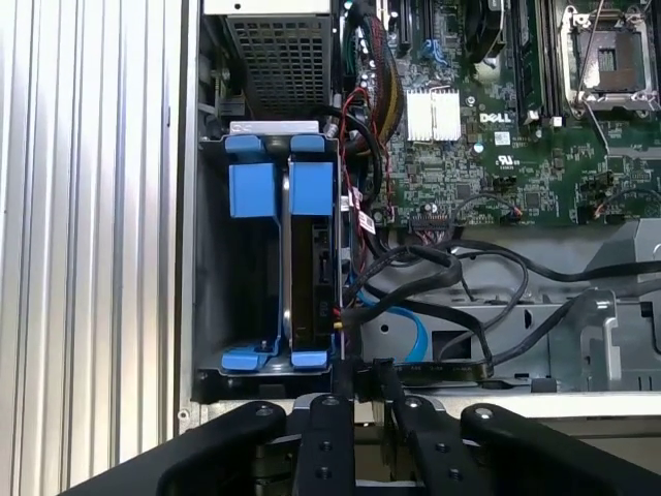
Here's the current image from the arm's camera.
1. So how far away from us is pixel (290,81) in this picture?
About 10.2 in
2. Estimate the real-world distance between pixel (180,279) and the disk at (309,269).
About 2.4 in
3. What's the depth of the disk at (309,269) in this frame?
About 7.9 in
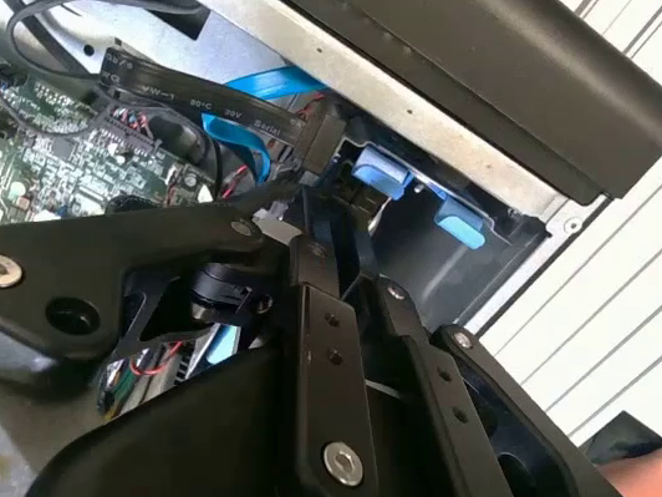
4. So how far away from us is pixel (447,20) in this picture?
About 4.8 in
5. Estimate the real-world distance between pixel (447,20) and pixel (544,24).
About 1.0 in
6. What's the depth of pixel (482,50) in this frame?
About 4.9 in
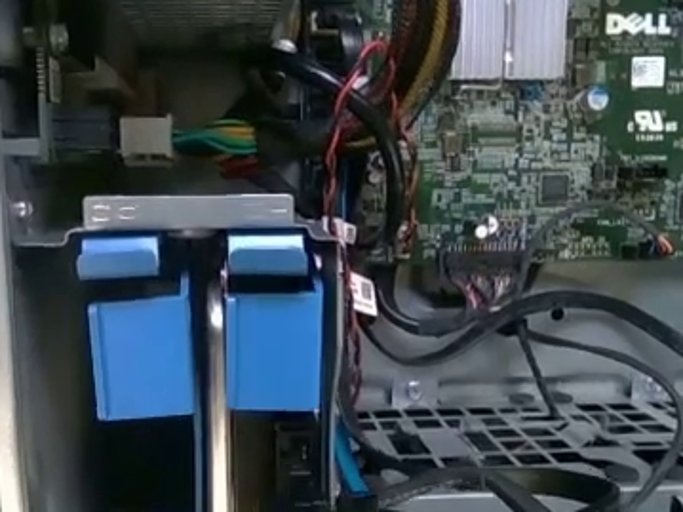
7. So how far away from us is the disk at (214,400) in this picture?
About 6.6 in
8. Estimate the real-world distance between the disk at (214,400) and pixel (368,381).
About 6.2 in
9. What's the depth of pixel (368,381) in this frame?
About 12.5 in
